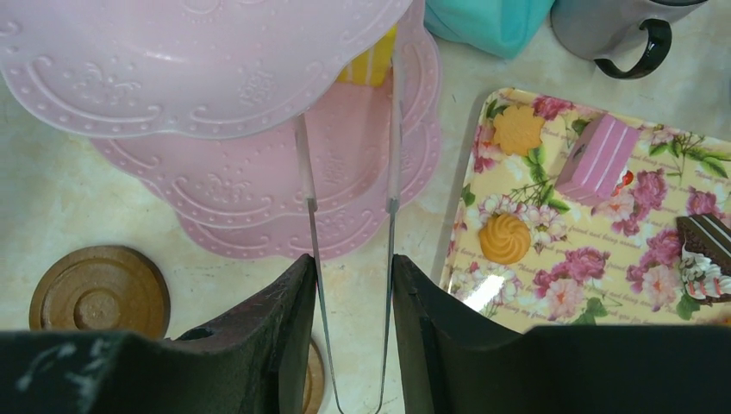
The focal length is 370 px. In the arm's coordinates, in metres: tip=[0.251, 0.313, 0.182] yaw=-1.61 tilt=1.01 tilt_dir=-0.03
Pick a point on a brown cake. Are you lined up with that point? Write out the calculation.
Brown cake: pixel (704, 233)
Going straight down, the gripper lands at: (361, 262)
Gap right in the image: about 0.274 m
Gap up in the image: about 0.025 m
Image right, in the arm's axes = (cos(yaw), sin(yaw)) = (cos(-1.61), sin(-1.61)) = (-0.039, -0.999)
Image up, in the arm's axes = (-sin(yaw), cos(yaw)) = (0.999, -0.039)
Move = gap right * image right + gap up * image up = 0.274 * (-0.039, -0.999) + 0.025 * (0.999, -0.039) = (0.014, -0.275) m
Target = tip + move = (0.251, 0.313) + (0.014, -0.275) = (0.265, 0.038) m
Distance to move = sqrt(0.014^2 + (-0.275)^2) = 0.275 m
Lined up (within 0.02 m)? 0.275 >= 0.02, so no
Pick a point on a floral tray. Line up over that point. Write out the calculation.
Floral tray: pixel (595, 275)
Going straight down, the gripper lands at: (361, 262)
Gap right in the image: about 0.195 m
Gap up in the image: about -0.009 m
Image right, in the arm's axes = (cos(yaw), sin(yaw)) = (cos(-1.61), sin(-1.61)) = (-0.039, -0.999)
Image up, in the arm's axes = (-sin(yaw), cos(yaw)) = (0.999, -0.039)
Move = gap right * image right + gap up * image up = 0.195 * (-0.039, -0.999) + (-0.009) * (0.999, -0.039) = (-0.017, -0.194) m
Target = tip + move = (0.251, 0.313) + (-0.017, -0.194) = (0.234, 0.119) m
Distance to move = sqrt((-0.017)^2 + (-0.194)^2) = 0.195 m
Lined up before the move (within 0.02 m)? 0.195 >= 0.02, so no
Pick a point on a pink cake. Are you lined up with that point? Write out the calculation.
Pink cake: pixel (590, 177)
Going straight down, the gripper lands at: (361, 262)
Gap right in the image: about 0.178 m
Gap up in the image: about 0.067 m
Image right, in the arm's axes = (cos(yaw), sin(yaw)) = (cos(-1.61), sin(-1.61)) = (-0.039, -0.999)
Image up, in the arm's axes = (-sin(yaw), cos(yaw)) = (0.999, -0.039)
Move = gap right * image right + gap up * image up = 0.178 * (-0.039, -0.999) + 0.067 * (0.999, -0.039) = (0.060, -0.180) m
Target = tip + move = (0.251, 0.313) + (0.060, -0.180) = (0.311, 0.133) m
Distance to move = sqrt(0.060^2 + (-0.180)^2) = 0.190 m
Lined up (within 0.02 m)? 0.190 >= 0.02, so no
